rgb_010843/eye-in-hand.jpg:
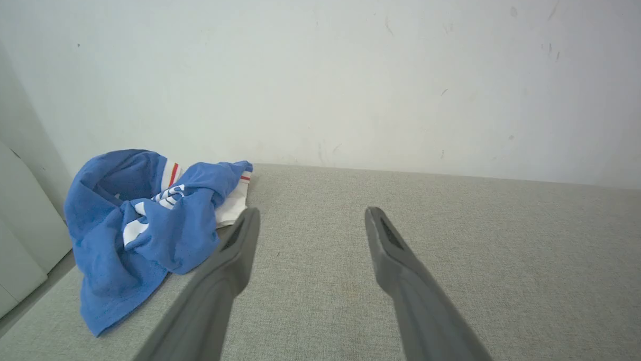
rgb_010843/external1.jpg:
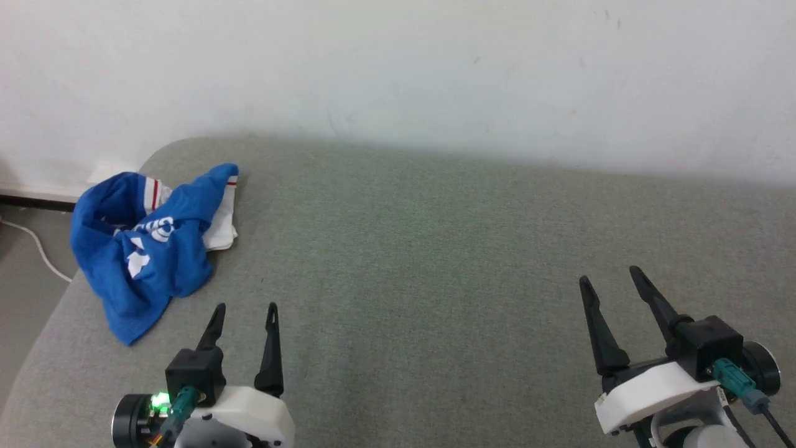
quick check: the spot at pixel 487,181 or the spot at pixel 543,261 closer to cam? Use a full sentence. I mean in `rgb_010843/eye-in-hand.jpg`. Of the spot at pixel 487,181 and the spot at pixel 543,261, the camera is closer to the spot at pixel 543,261.
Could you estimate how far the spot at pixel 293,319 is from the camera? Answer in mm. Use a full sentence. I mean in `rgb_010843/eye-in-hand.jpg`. The depth of the spot at pixel 293,319 is 218 millimetres.
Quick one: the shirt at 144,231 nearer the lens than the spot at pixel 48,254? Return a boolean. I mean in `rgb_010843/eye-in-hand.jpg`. True
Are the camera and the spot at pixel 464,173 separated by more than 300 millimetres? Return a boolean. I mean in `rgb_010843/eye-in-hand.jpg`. True
